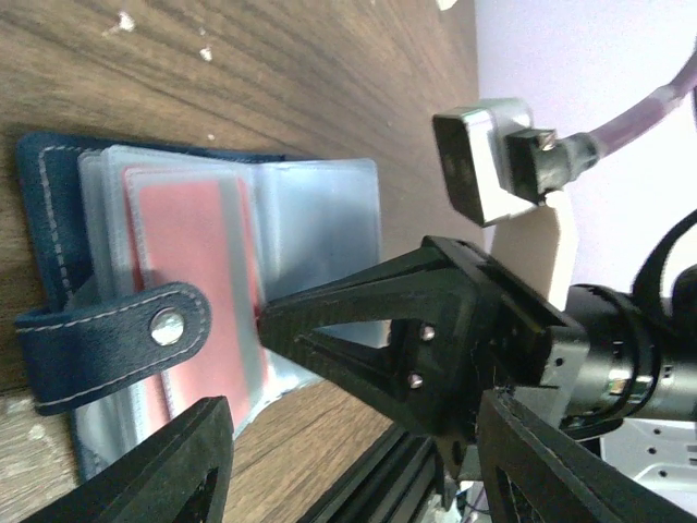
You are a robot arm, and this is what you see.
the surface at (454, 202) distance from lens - 18.2 cm
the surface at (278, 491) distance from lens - 18.7 cm
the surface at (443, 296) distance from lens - 14.9 cm
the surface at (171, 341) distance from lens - 11.0 cm
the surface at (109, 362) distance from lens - 9.8 cm
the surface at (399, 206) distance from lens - 34.2 cm
